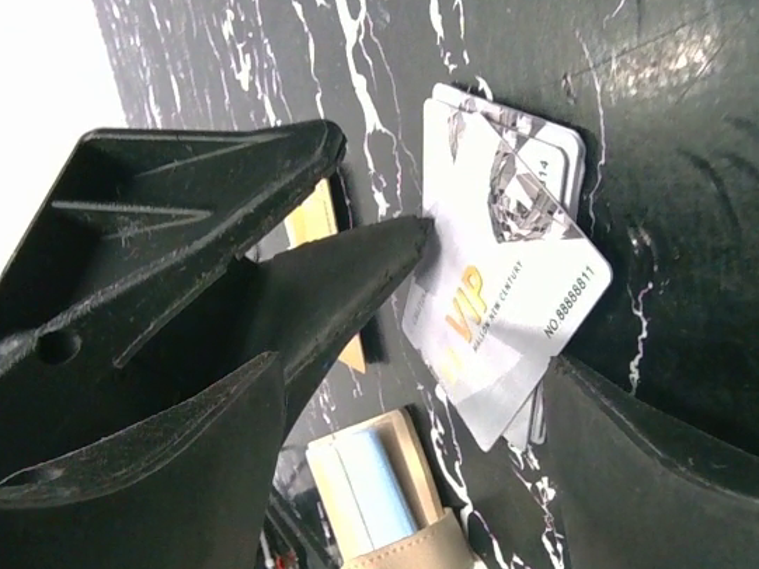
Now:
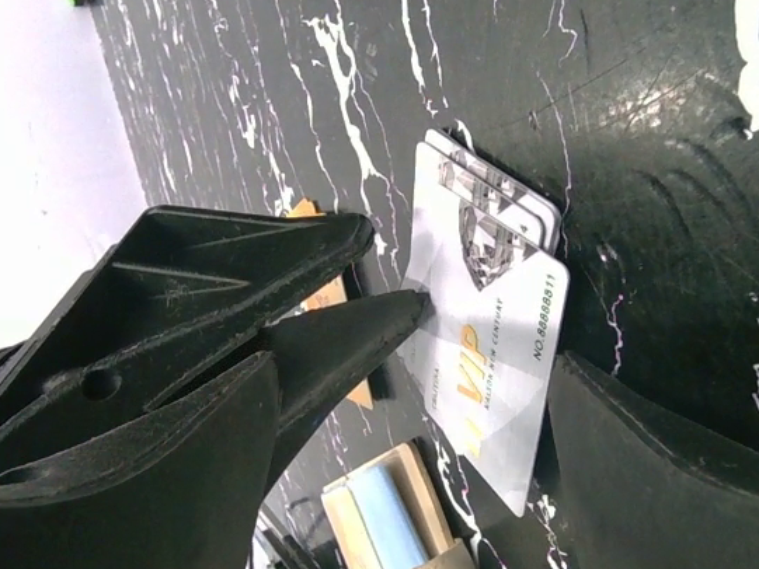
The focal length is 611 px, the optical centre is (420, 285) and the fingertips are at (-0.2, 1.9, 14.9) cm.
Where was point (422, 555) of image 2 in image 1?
[412, 525]
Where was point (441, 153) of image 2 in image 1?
[451, 107]
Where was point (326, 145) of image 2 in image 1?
[328, 93]
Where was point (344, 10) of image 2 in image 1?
out of view
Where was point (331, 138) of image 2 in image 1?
[334, 86]
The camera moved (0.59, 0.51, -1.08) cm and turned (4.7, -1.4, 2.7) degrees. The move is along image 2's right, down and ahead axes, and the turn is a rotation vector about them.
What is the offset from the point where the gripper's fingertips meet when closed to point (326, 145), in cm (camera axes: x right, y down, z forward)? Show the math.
Same point in image 1: (328, 93)
Lens distortion: small
Without the rotation = (328, 93) rotated by (-4.7, 1.4, -2.7) degrees = (337, 151)
Disparity in x = 337 - 326 = 11 px
Pixels from centre = 337 - 420 = -83 px
Depth = (focal length * move right - pixels from centre * move ahead) / disparity = (611 * 0.59 - (-83) * (-1.08)) / 11 = (360.49 - 89.64) / 11 = 270.85 / 11 = 24.6 cm
Right of the camera = (x - centre x) * depth / focal length = (326 - 420) * 24.6 / 611 = -3.8 cm
Down from the camera = (y - centre y) * depth / focal length = (145 - 285) * 24.6 / 611 = -5.6 cm
From the fingertips = (right, down, depth) - fingertips = (-3.8, -5.6, 24.6) - (-0.2, 1.9, 14.9) = (-3.6, -7.5, 9.7) cm
Would closing now pinch that exact spot? no
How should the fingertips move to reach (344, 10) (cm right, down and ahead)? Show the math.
Same point in image 1: out of view, so can't triangulate
Estimated depth ≈ 20.1 cm
Right of the camera = (x - centre x) * depth / focal length = (344 - 420) * 20.1 / 611 = -2.5 cm
Down from the camera = (y - centre y) * depth / focal length = (10 - 285) * 20.1 / 611 = -9.0 cm
From the fingertips = (right, down, depth) - fingertips = (-2.5, -9.0, 20.1) - (-0.2, 1.9, 14.9) = (-2.3, -10.9, 5.2) cm
Would closing now pinch that exact spot? no
